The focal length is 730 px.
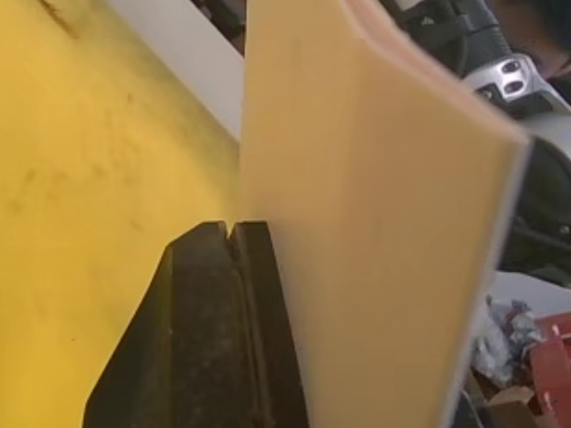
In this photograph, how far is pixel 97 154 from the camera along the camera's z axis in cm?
30.3

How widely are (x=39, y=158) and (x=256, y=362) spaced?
222 mm

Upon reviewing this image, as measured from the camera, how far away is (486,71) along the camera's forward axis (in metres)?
0.37

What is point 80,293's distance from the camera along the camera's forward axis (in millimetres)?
237

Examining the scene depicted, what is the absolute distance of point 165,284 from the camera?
74mm

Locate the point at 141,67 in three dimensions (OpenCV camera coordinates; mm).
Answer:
(-82, -83, 410)

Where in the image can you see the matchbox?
[362,226]

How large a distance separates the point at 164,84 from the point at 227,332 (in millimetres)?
371

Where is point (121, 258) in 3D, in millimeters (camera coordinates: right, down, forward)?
(-61, 17, 270)

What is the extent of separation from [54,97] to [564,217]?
245 mm

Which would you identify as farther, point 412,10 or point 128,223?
point 412,10

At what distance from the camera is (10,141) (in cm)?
25.6

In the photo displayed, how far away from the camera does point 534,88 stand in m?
0.38

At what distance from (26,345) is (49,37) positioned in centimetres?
18.4

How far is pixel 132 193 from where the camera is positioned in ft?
1.01

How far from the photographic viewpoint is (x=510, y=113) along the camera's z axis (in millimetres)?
379
